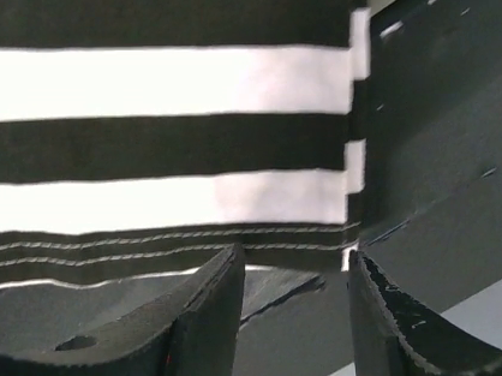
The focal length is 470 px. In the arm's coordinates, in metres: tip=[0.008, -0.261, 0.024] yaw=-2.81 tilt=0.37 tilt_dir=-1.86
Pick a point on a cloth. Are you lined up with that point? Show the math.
Cloth: pixel (149, 78)
Where the gripper would land: (287, 227)
Error right in the image ≈ -0.037 m
Error up in the image ≈ 0.055 m
Image right, in the arm's axes = (cos(yaw), sin(yaw)) = (cos(-2.81), sin(-2.81)) = (-0.946, -0.326)
Image up, in the arm's axes = (-sin(yaw), cos(yaw)) = (0.326, -0.946)
Move = error right * image right + error up * image up = -0.037 * (-0.946, -0.326) + 0.055 * (0.326, -0.946) = (0.053, -0.040) m
Goal = tip + move = (0.008, -0.261) + (0.053, -0.040) = (0.061, -0.301) m
Length of the move = sqrt(0.053^2 + (-0.040)^2) = 0.066 m
Lined up (within 0.02 m)? 0.066 >= 0.02, so no
